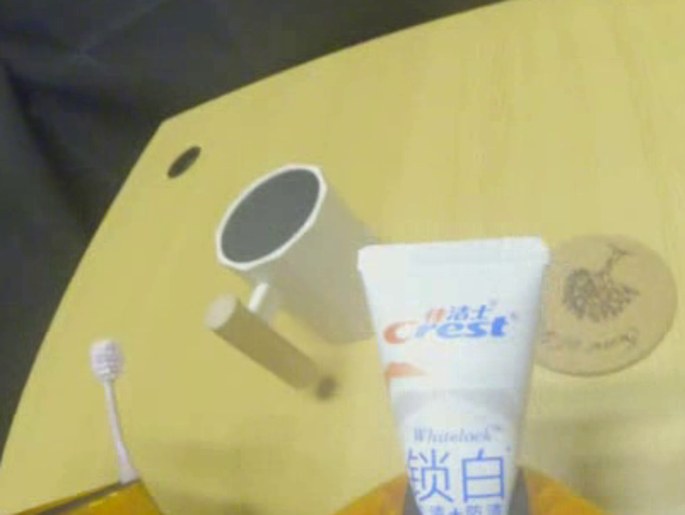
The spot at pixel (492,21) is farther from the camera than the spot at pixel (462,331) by 45 centimetres.
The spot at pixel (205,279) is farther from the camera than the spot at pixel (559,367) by 24 centimetres.
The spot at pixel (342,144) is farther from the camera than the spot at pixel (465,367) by 43 centimetres.
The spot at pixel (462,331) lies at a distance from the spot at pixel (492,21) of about 57 centimetres.
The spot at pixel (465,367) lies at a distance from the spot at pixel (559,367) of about 21 centimetres.
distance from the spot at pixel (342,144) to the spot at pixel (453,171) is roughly 15 centimetres
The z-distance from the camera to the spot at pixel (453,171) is 44 centimetres.
